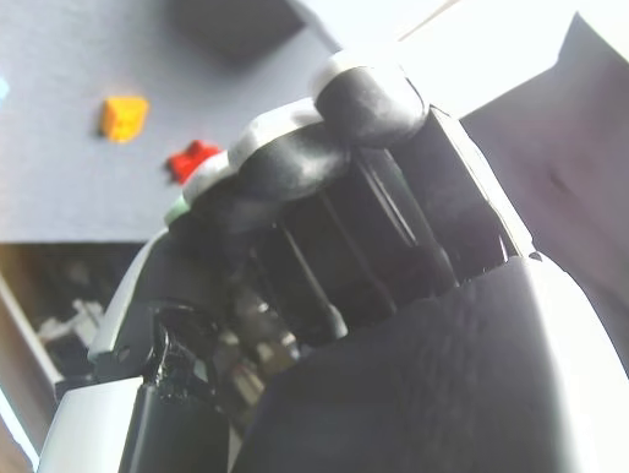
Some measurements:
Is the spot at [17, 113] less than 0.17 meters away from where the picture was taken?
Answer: No
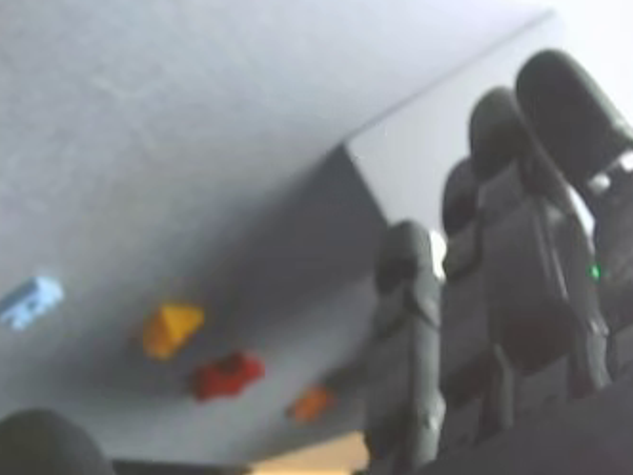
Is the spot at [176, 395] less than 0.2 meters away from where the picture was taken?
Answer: No
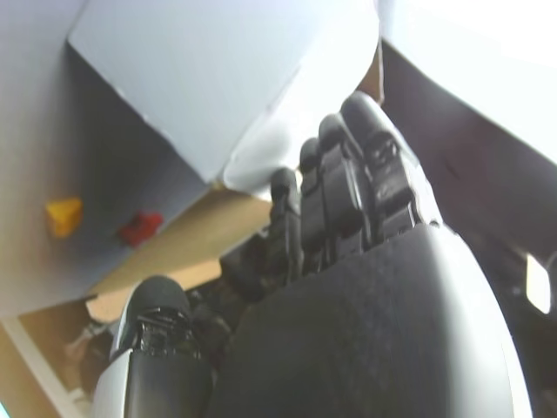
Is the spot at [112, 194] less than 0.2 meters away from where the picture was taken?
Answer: No
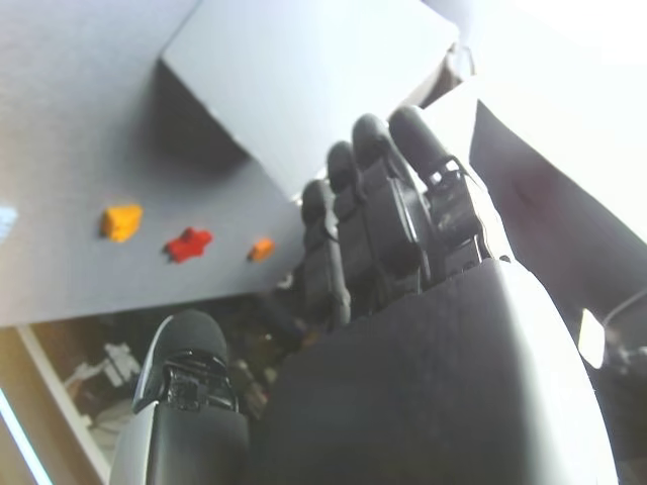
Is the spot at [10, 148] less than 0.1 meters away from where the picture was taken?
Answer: No
